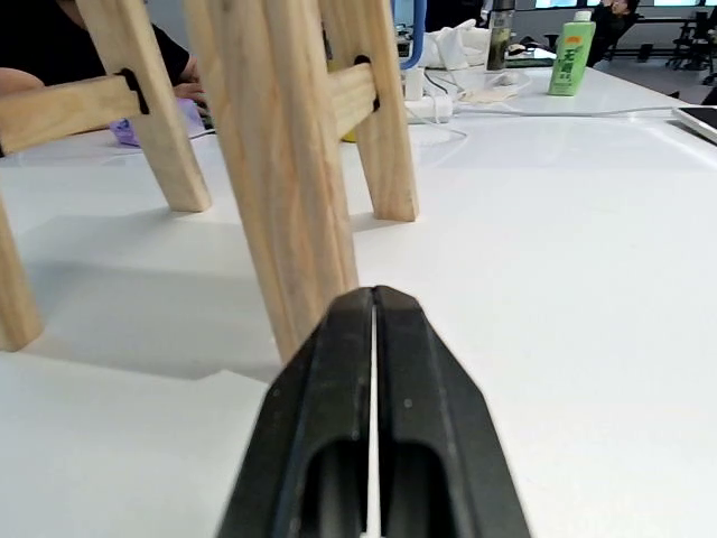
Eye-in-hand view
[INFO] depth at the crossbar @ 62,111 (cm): 20
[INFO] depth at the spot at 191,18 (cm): 11
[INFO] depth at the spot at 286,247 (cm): 13
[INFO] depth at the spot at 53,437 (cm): 14
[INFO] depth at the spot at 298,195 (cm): 12
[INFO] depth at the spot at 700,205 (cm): 28
